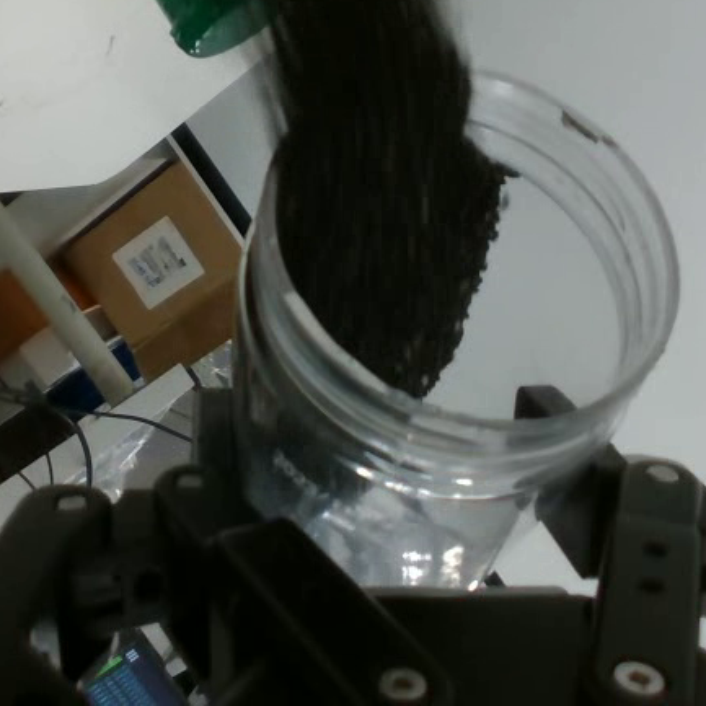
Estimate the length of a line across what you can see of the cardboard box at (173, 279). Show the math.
True size: about 24.2 cm
Opposite edges: (120, 204), (219, 343)
Size in the image = sqrt((219 - 120)^2 + (343 - 204)^2) = 171 px
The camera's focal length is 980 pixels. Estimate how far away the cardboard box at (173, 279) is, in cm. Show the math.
Depth = focal length * true size / size in the image = 980 * 24.2 / 171 = 138.7 cm
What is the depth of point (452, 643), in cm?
10.9
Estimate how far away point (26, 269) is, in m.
1.193
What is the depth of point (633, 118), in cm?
87.9
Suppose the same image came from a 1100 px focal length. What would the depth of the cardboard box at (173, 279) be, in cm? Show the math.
Depth = focal length * true size / size in the image = 1100 * 24.2 / 171 = 155.7 cm
